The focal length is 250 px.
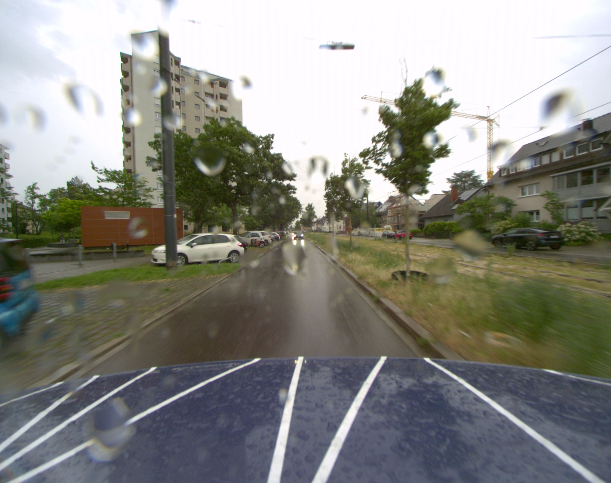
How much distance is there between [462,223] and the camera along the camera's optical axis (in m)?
30.2

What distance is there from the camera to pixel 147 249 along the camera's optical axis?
809 inches

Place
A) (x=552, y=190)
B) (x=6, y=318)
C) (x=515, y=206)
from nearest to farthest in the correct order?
(x=6, y=318) → (x=552, y=190) → (x=515, y=206)

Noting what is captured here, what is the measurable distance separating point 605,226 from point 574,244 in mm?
4185

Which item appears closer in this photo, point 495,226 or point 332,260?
point 332,260

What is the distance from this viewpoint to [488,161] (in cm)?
6657

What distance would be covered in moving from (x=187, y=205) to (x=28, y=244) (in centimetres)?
1831

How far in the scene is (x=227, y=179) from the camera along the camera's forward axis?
17.4m

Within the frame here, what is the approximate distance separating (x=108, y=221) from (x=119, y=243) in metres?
2.08

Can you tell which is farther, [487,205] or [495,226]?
[487,205]

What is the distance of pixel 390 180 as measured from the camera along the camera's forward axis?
6.45 m

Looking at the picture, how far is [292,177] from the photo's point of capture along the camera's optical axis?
1875 centimetres

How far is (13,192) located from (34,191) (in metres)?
83.6

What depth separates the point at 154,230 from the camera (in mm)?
22274

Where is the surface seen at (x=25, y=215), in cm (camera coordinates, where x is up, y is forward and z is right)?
(834, 7783, -9111)

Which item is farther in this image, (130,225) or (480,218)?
(480,218)

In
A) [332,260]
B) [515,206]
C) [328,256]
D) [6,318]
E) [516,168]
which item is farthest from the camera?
[516,168]

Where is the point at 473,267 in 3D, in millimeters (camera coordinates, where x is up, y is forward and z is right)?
(-1071, 10588, 7108)

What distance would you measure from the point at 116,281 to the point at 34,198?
10628 centimetres

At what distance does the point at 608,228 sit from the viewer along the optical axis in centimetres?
1944

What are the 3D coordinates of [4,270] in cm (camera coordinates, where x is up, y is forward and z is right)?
(-38, 320, -400)

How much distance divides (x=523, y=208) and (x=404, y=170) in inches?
1186

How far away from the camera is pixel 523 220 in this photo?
954 inches
